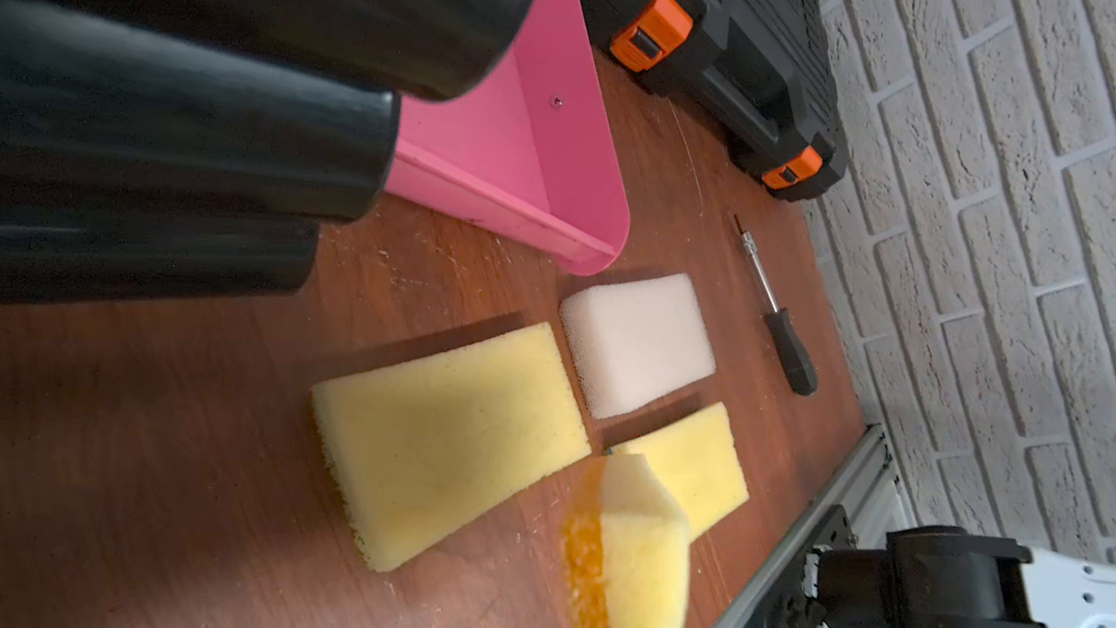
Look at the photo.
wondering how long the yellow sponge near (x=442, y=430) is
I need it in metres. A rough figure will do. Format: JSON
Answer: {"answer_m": 0.11}
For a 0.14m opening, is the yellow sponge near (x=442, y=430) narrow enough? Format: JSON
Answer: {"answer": true}
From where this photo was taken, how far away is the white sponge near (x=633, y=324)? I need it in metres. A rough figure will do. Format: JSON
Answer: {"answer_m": 0.31}
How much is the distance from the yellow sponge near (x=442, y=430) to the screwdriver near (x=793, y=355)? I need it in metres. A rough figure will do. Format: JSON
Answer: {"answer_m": 0.37}
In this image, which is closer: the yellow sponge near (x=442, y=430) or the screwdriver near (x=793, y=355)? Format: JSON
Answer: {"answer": "yellow sponge"}
